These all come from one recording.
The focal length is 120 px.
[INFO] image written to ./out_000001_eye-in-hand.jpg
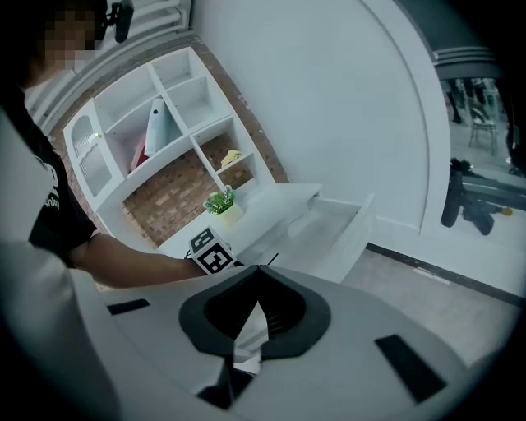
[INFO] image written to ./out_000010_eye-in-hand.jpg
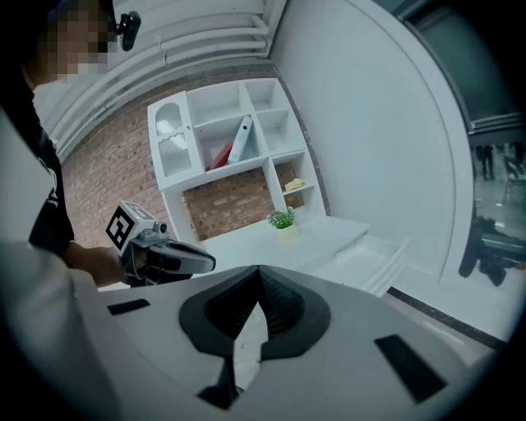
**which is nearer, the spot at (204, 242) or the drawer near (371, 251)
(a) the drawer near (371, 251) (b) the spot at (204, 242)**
(a)

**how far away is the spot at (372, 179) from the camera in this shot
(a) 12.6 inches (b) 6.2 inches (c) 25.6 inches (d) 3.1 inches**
(c)

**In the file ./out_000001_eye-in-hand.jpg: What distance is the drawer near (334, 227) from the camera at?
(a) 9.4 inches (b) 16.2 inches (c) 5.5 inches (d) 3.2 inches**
(b)

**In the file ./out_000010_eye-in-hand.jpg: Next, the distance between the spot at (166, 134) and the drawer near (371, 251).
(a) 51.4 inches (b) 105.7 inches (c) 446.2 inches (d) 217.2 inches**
(a)

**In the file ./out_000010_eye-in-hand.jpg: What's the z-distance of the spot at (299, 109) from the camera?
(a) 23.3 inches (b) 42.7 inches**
(b)

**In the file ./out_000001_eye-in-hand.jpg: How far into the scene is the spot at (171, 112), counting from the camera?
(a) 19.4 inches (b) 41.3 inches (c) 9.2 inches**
(a)

